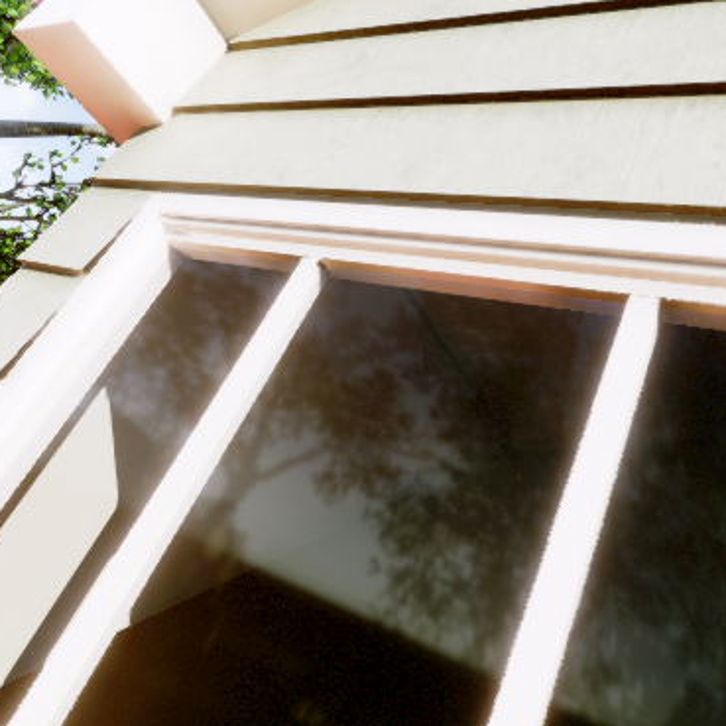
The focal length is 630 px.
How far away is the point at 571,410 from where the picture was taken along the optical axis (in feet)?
11.3

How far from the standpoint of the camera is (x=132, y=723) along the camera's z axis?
8.15ft

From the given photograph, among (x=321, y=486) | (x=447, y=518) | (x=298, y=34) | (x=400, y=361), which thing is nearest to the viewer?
(x=298, y=34)

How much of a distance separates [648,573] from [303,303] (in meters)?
5.19

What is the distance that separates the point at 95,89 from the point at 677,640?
586cm

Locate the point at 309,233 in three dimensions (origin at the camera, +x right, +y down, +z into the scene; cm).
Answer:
(-9, -23, 113)

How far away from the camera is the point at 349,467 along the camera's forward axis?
2.43m

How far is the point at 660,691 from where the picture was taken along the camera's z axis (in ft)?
18.4

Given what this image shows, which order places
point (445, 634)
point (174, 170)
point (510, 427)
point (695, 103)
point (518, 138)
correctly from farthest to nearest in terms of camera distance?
point (445, 634)
point (510, 427)
point (174, 170)
point (518, 138)
point (695, 103)

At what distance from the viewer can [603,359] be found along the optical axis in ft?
10.2

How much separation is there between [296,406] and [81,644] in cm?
127

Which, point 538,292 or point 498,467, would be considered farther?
point 498,467

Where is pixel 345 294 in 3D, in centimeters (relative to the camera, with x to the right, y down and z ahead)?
(-5, -25, 224)

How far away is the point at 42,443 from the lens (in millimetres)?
1259

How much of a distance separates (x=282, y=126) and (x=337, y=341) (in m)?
0.99

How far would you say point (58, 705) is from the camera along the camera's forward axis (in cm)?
90

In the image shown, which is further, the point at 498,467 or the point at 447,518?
the point at 498,467

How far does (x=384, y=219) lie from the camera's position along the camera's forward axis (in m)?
1.05

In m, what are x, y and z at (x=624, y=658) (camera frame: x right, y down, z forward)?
(2.46, 2.74, 5.71)

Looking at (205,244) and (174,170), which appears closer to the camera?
(205,244)

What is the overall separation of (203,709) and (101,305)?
207 centimetres

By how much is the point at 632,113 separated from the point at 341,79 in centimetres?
67

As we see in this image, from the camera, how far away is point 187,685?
2.65 meters
